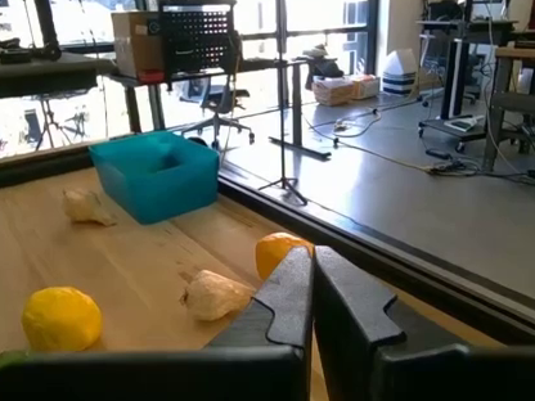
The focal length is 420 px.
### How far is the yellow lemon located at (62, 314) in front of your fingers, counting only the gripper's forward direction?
15.3 centimeters

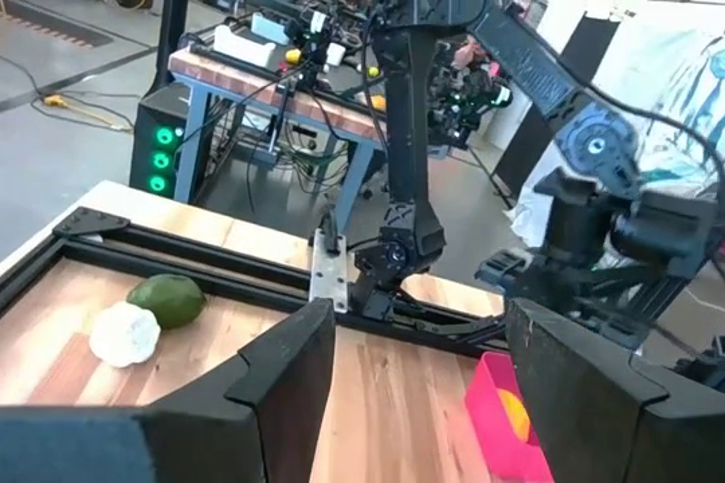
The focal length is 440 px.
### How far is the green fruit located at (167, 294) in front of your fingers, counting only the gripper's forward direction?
30.0 centimeters

